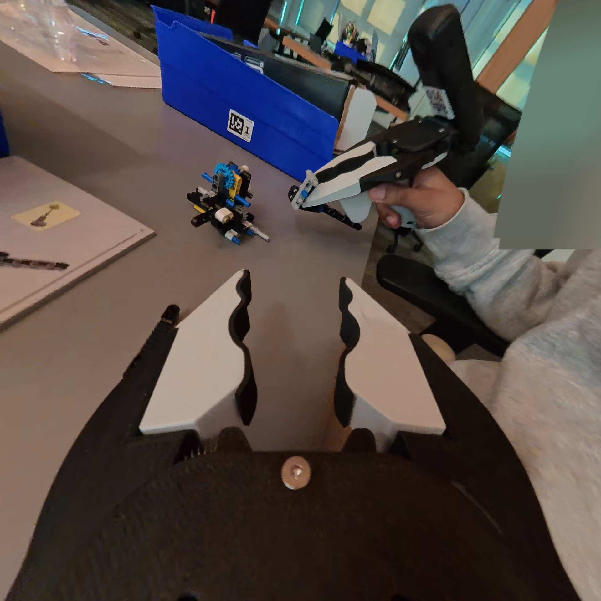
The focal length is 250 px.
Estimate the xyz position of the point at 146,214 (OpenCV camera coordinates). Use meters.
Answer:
(-0.143, -0.080, 0.234)

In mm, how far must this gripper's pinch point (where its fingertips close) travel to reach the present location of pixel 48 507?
127

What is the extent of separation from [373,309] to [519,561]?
0.242 feet

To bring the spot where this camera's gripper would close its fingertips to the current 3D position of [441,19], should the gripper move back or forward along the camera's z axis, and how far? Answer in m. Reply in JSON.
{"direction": "forward", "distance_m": 0.036}

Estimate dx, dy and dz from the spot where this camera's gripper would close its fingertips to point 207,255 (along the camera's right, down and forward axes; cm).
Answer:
(-8.6, -2.7, 8.0)

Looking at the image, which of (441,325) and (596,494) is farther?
(441,325)

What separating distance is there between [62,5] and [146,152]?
0.289 m

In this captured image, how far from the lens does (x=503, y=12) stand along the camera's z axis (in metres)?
3.826

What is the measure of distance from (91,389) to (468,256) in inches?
14.02

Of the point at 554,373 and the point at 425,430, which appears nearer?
the point at 425,430

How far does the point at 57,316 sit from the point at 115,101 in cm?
35.1

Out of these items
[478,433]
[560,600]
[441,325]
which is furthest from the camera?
[441,325]

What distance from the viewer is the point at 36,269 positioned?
160 millimetres

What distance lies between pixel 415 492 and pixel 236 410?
4.5 cm

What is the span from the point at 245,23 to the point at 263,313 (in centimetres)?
259.1

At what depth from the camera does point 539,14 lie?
1661 mm

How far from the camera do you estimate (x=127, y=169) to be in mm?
262

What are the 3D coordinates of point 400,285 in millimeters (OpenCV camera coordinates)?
(127, -20, 321)

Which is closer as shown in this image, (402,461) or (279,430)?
(402,461)

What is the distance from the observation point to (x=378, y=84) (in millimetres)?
1252

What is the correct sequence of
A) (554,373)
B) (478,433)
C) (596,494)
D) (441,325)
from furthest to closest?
1. (441,325)
2. (554,373)
3. (596,494)
4. (478,433)

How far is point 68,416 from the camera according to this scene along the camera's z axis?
12.6cm

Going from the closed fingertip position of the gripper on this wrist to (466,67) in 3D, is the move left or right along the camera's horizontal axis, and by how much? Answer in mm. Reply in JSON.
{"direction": "right", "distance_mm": 139}

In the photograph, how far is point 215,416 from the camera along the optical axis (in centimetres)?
6.4

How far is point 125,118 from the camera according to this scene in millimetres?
323

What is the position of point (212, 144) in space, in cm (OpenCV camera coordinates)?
(-13.2, -23.3, 37.7)

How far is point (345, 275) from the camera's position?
0.302 metres
